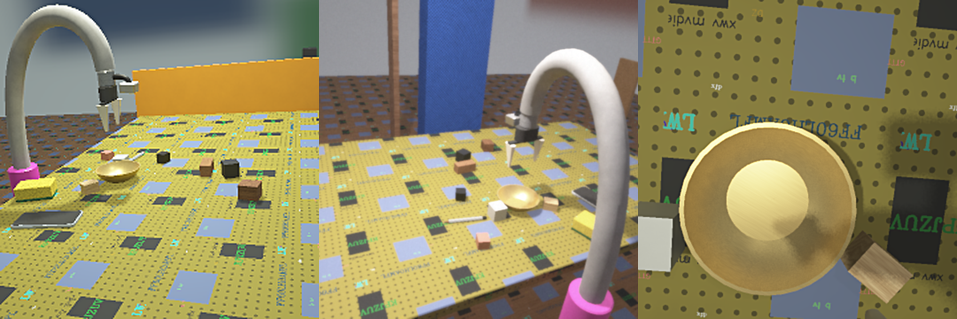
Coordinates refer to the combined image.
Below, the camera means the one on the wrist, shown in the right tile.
Prompt: State the lateral offset of the block at (648,237) with respect to the gripper tips. Tell me briefly.
Response: It's 7.3 centimetres left.

Prompt: What depth does the camera see the block at (648,237) at? Tell me briefly.
Response: About 20.1 centimetres.

Prompt: How far is the bowl at (767,208) laterally from where the fingertips are? Tell me briefly.
Response: Approximately 0.9 centimetres right.

Prompt: How much farther forward along the gripper's pointing direction is the bowl at (767,208) than the fingertips? Tell me briefly.
Response: Approximately 14.0 centimetres.

